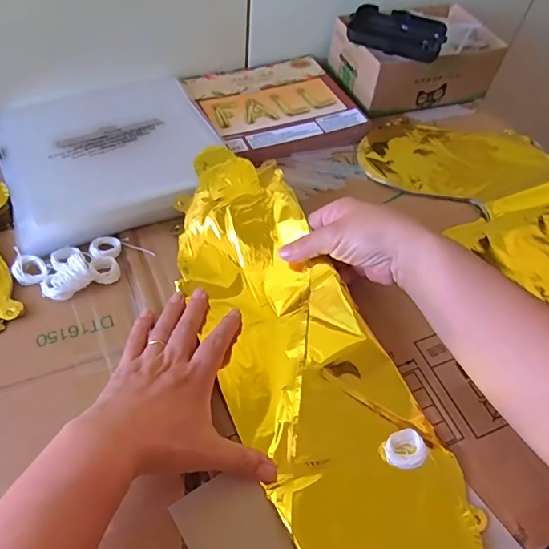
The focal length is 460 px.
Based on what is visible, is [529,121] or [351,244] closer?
[351,244]

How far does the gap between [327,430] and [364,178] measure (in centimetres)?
29.9

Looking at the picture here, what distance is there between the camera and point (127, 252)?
441 millimetres

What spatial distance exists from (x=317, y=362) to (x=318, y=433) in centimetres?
5.7

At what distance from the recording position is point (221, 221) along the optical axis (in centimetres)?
44.1

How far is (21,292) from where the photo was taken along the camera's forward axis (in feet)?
1.313

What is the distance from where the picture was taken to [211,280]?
423 millimetres

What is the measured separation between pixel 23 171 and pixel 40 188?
1.29 inches

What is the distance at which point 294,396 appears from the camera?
363 mm

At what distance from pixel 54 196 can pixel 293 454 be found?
13.16 inches

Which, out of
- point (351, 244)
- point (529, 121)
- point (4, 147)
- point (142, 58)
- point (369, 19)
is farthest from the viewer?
point (529, 121)

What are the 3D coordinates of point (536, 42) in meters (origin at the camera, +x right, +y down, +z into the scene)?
(0.703, -0.624, 1.302)

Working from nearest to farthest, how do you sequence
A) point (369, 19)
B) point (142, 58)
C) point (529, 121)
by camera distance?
point (369, 19), point (142, 58), point (529, 121)

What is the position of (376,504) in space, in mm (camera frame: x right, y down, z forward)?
(73, 166, 329)

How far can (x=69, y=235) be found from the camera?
435mm

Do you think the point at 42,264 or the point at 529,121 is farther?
the point at 529,121

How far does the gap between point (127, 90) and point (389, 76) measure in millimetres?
319

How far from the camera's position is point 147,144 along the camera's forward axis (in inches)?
19.97

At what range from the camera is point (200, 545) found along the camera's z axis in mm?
299

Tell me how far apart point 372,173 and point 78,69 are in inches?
18.69

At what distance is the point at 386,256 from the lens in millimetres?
356

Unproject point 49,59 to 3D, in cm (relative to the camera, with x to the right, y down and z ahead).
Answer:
(-33.2, -31.5, 67.2)

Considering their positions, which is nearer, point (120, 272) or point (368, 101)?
point (120, 272)
